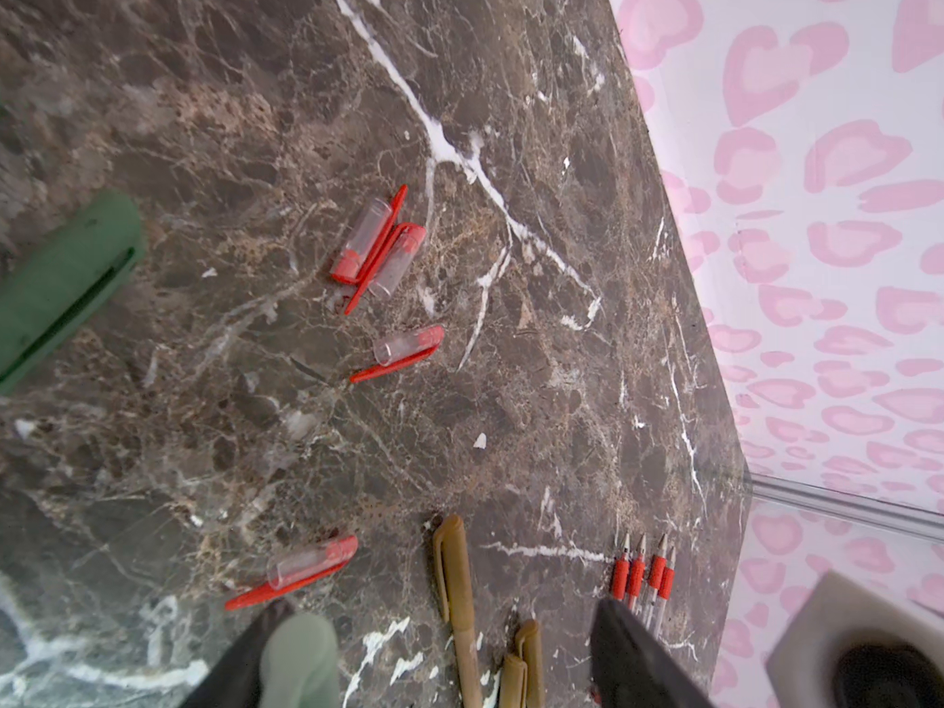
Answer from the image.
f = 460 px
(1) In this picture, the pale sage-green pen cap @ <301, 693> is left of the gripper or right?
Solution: left
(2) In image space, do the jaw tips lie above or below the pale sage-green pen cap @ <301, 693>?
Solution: above
